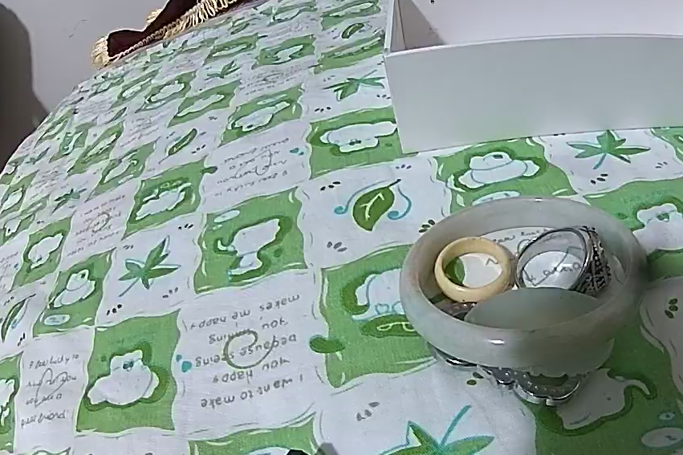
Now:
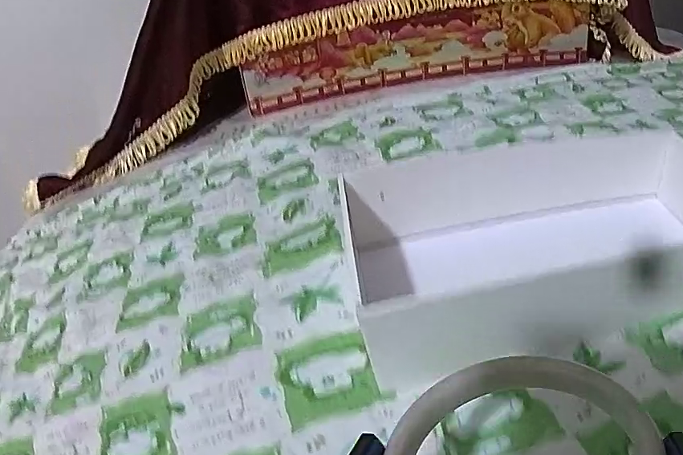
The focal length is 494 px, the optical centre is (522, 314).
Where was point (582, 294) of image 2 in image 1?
[607, 71]
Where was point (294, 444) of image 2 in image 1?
[310, 187]
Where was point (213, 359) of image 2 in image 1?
[253, 131]
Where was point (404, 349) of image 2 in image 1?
[430, 106]
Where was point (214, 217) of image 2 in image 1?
[277, 41]
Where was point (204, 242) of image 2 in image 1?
[263, 58]
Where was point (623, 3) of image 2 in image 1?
out of view
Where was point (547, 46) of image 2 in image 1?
out of view
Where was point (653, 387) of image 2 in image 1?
[673, 173]
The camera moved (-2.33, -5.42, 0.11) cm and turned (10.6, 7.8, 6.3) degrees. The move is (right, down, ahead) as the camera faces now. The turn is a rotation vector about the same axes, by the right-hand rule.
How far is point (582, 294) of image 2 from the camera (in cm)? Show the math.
In image 1: (607, 71)
Lens distortion: too large to triangulate
Depth ≈ 18.8 cm
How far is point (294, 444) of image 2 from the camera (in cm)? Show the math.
In image 1: (310, 187)
Lens distortion: too large to triangulate
Depth ≈ 16.2 cm
